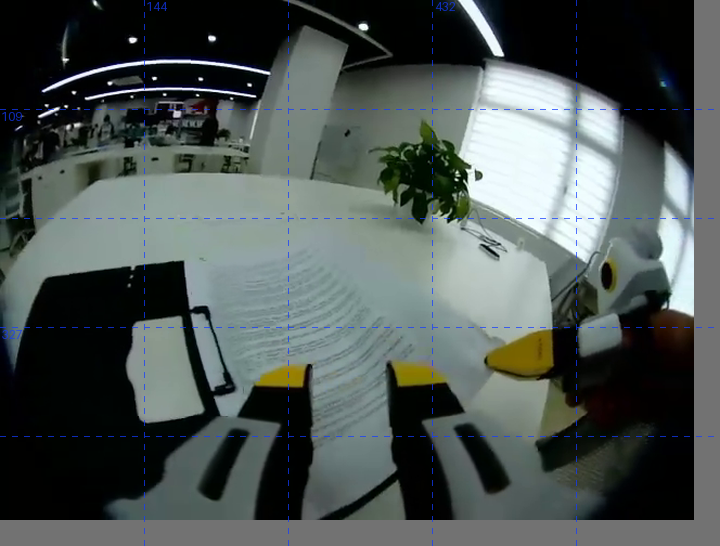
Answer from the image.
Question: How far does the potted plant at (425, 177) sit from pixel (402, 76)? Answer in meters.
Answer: 2.94 m

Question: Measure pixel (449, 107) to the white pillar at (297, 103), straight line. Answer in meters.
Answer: 1.80 m

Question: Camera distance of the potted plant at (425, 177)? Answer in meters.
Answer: 0.69 m

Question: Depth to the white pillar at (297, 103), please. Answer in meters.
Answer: 2.24 m

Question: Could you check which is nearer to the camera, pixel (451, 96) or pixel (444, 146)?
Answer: pixel (444, 146)

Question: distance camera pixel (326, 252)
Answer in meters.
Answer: 0.40 m

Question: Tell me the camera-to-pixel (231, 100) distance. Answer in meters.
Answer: 4.80 m

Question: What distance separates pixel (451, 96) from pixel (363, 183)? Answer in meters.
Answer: 1.70 m

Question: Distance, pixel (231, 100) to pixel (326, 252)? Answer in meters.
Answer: 7.25 m

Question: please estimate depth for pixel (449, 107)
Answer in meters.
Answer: 2.04 m

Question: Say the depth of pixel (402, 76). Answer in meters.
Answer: 2.40 m

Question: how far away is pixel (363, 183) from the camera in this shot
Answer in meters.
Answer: 3.05 m

